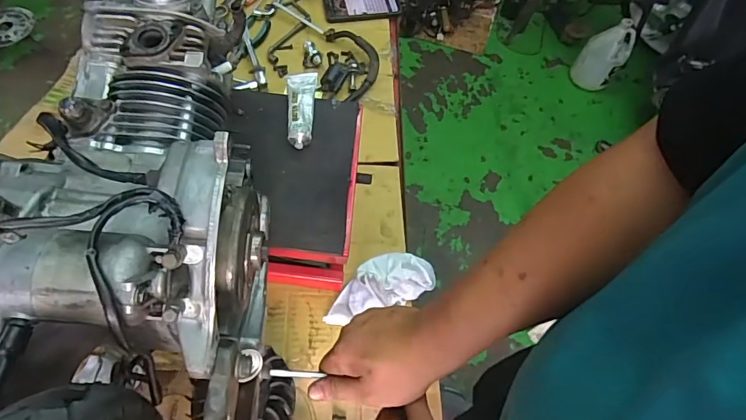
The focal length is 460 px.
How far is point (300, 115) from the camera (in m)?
0.62
